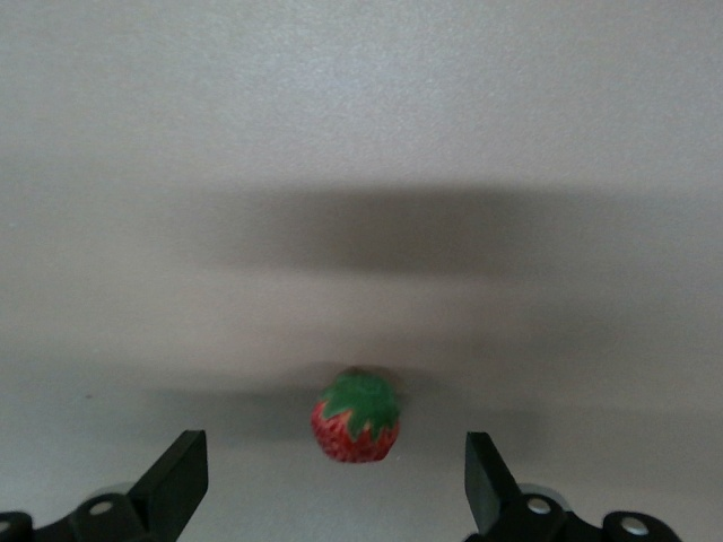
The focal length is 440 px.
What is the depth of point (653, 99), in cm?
13.5
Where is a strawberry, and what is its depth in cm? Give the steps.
Location: (355, 417)
Edges: (354, 370), (354, 462)
Span in pixels = 462 - 370 = 92 px
True span ≈ 3.2 cm
Depth = focal length · true span / span in pixels = 440 · 3.2 / 92 = 15.3 cm
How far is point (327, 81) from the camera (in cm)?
14.0
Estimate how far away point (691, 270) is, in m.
0.15
